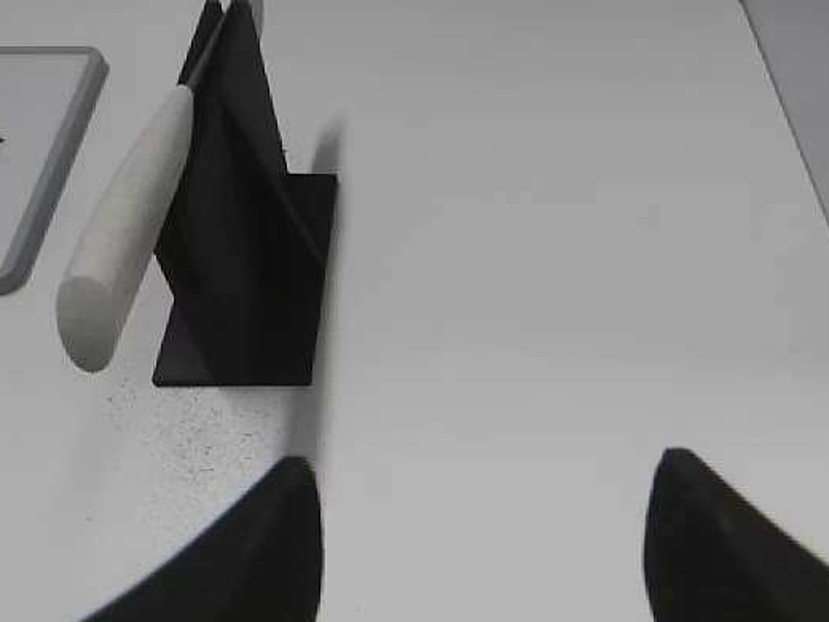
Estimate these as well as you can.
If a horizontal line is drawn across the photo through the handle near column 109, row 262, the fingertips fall below it.
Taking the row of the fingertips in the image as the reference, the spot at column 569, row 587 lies below it.
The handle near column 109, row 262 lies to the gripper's left.
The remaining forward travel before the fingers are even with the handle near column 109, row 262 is 5.8 in.
